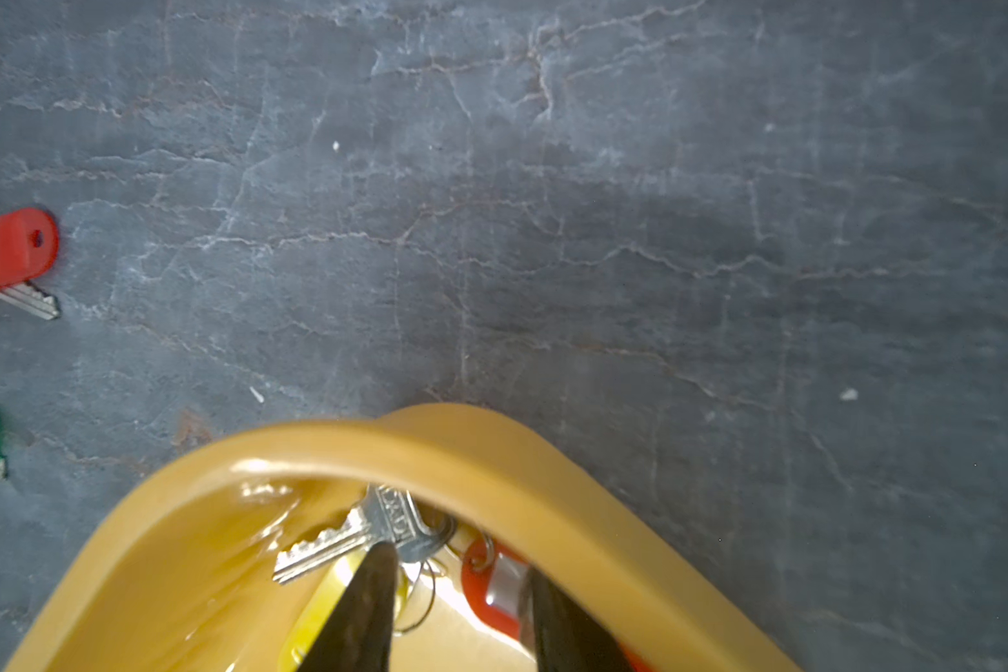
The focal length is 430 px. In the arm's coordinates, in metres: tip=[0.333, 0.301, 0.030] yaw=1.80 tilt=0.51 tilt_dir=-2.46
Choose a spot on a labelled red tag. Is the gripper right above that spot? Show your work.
Labelled red tag: at (0, 251)
Spot straight below the gripper: (478, 522)
Offset right in the picture: about -0.167 m
Offset up in the picture: about 0.065 m
Picture right, in the arm's axes = (cos(yaw), sin(yaw)) = (cos(1.80), sin(1.80)) = (-0.227, 0.974)
Picture up, in the arm's axes = (-sin(yaw), cos(yaw)) = (-0.974, -0.227)
Move = offset right * picture right + offset up * picture up = -0.167 * (-0.227, 0.974) + 0.065 * (-0.974, -0.227) = (-0.025, -0.177) m
Target = tip + move = (0.333, 0.301) + (-0.025, -0.177) = (0.308, 0.124) m
Length of the move = sqrt((-0.025)^2 + (-0.177)^2) = 0.179 m
Lined up (within 0.02 m)? 0.179 >= 0.02, so no
